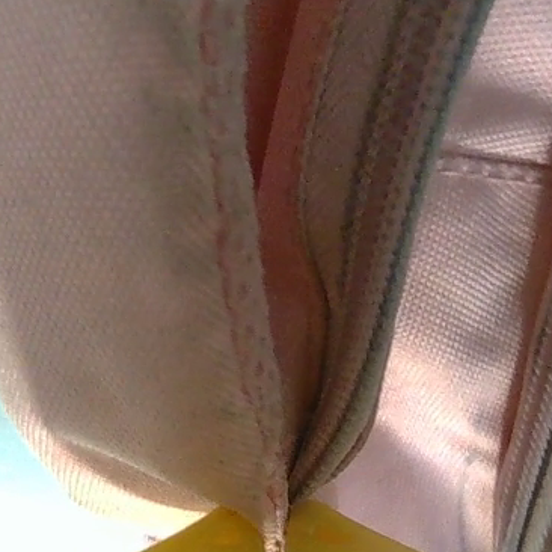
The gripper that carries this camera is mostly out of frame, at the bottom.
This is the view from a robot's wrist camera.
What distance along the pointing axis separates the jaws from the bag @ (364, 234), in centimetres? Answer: 1.6
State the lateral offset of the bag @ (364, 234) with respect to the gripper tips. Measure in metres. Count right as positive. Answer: +0.015
